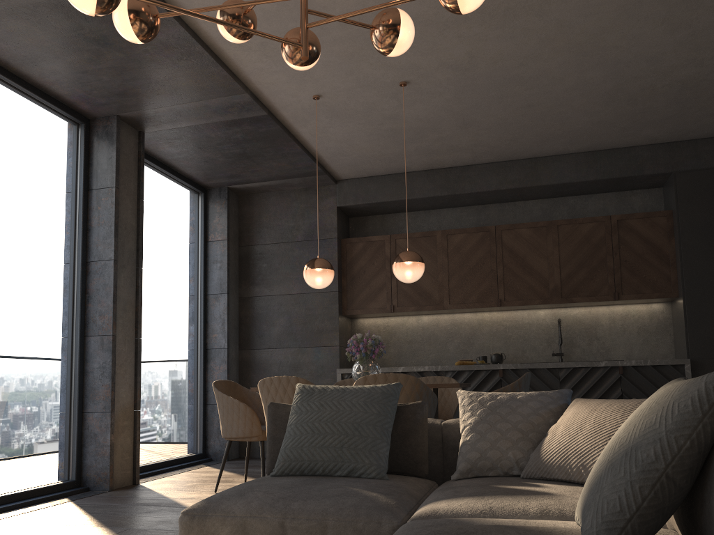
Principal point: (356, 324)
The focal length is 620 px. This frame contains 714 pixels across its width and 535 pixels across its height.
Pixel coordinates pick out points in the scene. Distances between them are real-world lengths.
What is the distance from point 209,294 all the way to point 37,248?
7.83 feet

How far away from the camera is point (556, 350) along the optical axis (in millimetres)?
6523

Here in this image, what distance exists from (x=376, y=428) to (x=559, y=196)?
4.87 meters

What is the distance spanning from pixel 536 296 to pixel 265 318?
2947 millimetres

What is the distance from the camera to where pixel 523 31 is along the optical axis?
4038mm

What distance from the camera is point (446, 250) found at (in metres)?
6.59

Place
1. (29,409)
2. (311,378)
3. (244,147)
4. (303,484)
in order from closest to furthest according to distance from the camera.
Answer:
(303,484) → (29,409) → (244,147) → (311,378)

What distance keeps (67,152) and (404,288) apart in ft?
11.4

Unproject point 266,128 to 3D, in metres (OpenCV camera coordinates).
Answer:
(-0.79, -1.70, 5.34)

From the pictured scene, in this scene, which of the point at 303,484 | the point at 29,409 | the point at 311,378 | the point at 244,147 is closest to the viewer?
the point at 303,484

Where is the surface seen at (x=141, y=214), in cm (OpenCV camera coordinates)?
(-185, -94, 527)

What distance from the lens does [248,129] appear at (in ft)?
17.5

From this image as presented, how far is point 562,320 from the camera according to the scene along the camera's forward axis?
21.4 feet

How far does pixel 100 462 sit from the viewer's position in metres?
4.75

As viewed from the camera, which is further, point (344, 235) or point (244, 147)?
point (344, 235)

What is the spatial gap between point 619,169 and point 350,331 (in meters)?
3.28

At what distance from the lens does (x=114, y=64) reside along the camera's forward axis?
13.9 feet

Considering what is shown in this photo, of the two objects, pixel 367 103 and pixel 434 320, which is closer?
pixel 367 103

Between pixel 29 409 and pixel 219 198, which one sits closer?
pixel 29 409

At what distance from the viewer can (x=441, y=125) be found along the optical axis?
547 centimetres

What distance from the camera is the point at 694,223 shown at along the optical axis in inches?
229

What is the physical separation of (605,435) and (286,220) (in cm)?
528

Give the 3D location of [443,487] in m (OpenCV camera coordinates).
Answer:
(0.34, 0.64, 2.41)
